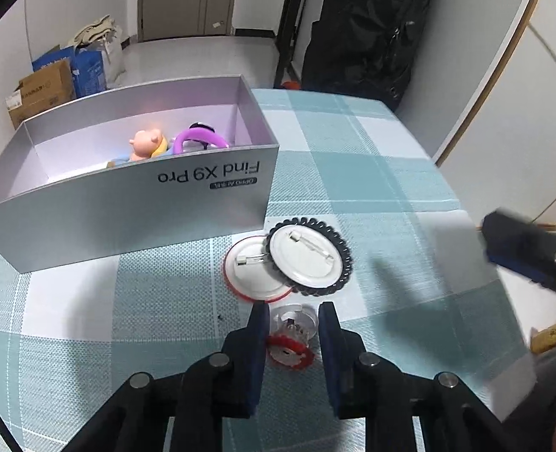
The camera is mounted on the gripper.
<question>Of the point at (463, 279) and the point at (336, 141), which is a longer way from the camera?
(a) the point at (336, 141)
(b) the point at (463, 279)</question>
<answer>a</answer>
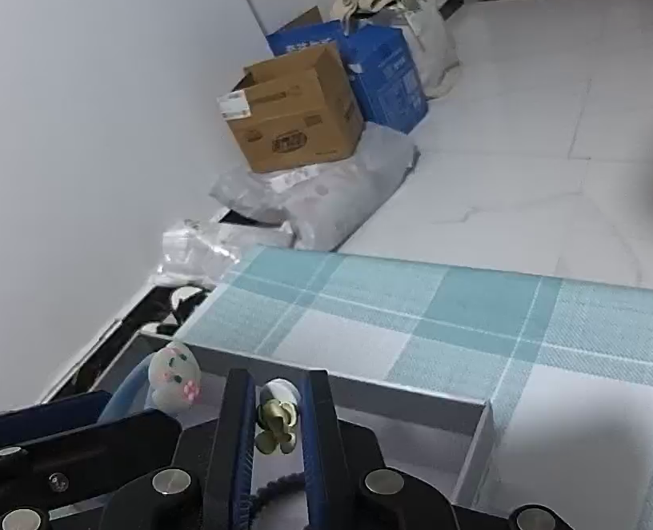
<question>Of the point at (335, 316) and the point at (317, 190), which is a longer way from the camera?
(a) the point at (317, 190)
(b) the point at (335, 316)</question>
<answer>a</answer>
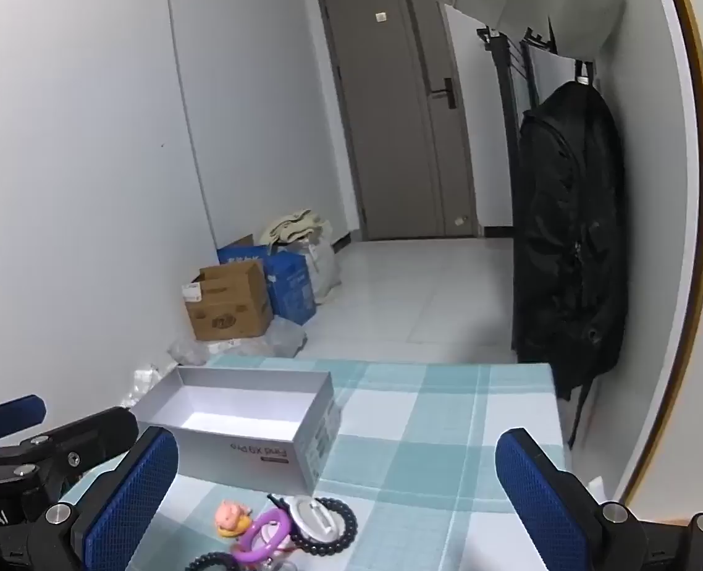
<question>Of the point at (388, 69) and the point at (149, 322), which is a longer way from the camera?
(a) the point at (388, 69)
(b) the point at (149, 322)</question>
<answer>a</answer>
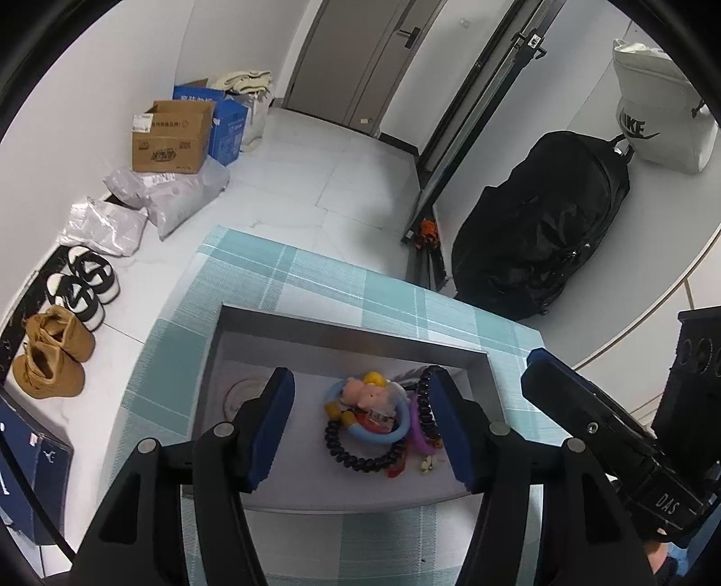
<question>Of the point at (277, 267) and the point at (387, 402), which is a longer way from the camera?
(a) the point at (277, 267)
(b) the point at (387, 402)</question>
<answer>a</answer>
